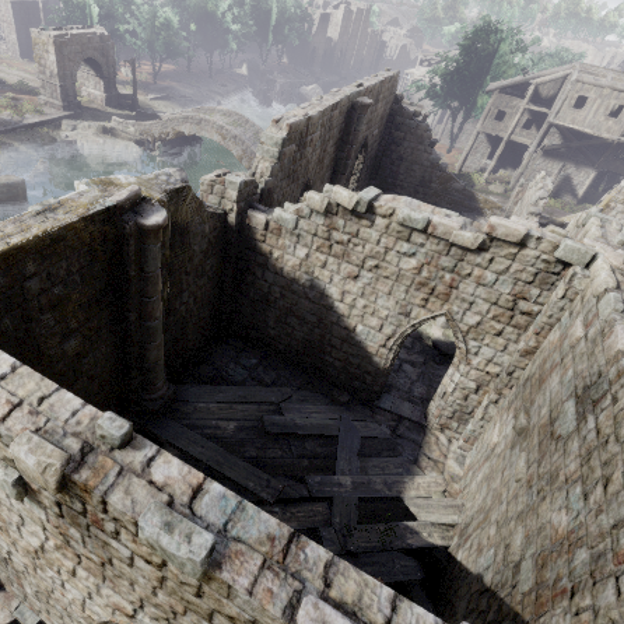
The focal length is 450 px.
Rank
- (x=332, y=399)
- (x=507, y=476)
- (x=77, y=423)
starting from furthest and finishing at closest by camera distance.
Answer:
(x=332, y=399)
(x=507, y=476)
(x=77, y=423)

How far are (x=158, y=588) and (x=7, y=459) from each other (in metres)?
2.16

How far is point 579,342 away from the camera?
370 inches

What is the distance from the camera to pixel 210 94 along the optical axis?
62539 millimetres

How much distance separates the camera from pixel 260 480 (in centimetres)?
1084

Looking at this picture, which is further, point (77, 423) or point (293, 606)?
point (77, 423)

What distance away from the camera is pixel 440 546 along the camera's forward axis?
11.3 metres

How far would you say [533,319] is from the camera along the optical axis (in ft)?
38.8

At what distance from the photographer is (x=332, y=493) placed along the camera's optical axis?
11.4 metres

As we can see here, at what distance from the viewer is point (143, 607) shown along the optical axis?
204 inches

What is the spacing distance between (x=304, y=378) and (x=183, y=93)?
182 ft

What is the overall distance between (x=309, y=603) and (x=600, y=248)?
1020 cm

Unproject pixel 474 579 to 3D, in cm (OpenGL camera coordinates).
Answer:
(320, -537, -910)

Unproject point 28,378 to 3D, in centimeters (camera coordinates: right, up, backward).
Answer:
(-318, -75, -465)

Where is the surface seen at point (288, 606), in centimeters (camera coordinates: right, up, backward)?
(-20, -246, -361)

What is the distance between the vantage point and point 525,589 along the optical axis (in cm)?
706

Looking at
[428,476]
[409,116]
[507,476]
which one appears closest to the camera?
[507,476]

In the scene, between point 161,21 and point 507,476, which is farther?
point 161,21

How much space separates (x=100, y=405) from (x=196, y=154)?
38849 mm

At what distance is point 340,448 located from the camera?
1287cm

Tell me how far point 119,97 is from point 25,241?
48.0m

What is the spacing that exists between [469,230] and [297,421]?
6.92 meters

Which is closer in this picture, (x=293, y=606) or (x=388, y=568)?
(x=293, y=606)
